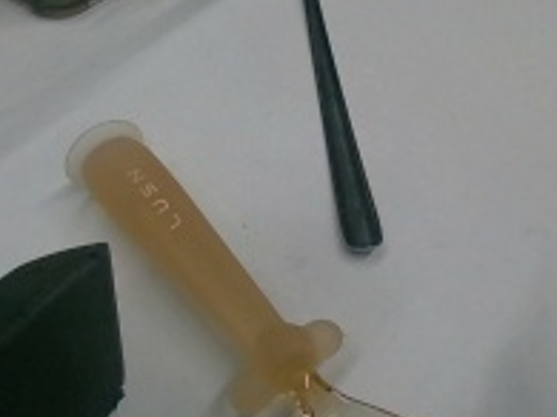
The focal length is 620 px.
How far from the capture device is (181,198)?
0.153 meters

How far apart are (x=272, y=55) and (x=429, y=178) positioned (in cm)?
7.1

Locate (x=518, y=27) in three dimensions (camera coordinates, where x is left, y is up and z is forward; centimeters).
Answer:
(-9.2, 7.0, 22.8)

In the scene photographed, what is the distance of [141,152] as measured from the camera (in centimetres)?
16.1

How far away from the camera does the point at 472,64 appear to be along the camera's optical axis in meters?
0.213

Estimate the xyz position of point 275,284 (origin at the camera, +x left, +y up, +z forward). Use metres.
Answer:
(0.000, -0.019, 0.155)

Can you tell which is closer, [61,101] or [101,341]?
[101,341]

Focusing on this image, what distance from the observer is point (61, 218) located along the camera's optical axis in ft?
0.548

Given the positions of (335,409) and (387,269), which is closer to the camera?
(335,409)

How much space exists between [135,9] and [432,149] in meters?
0.115

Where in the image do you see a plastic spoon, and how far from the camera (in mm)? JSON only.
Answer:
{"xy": [287, 364], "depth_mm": 130}

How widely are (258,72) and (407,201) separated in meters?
0.068

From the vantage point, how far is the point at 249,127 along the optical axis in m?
0.190

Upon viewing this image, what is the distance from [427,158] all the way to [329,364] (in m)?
0.073

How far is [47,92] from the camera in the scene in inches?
7.74

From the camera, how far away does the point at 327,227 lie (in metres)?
0.167

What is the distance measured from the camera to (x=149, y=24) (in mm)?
219

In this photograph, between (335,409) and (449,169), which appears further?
(449,169)
